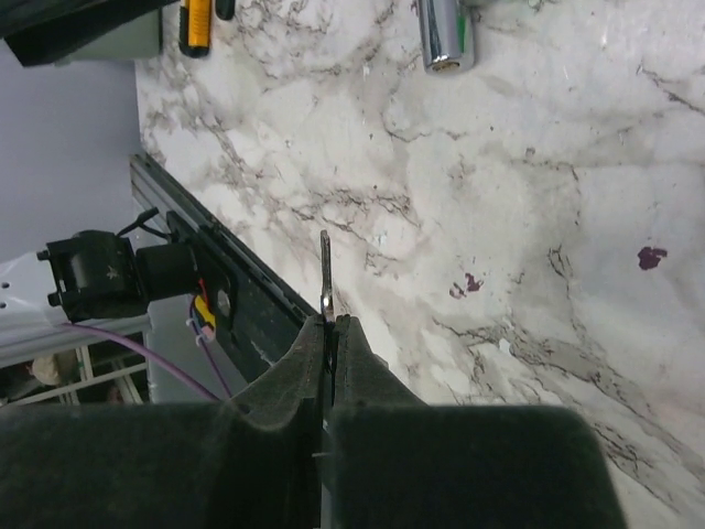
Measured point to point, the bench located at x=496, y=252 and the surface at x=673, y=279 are 7.0 cm apart.
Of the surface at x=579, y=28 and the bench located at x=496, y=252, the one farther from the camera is the bench located at x=496, y=252.
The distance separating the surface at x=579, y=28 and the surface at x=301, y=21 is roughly 18.6 cm.
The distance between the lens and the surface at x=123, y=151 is 67.8 cm.
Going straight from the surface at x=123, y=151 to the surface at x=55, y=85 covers 12.2 cm.
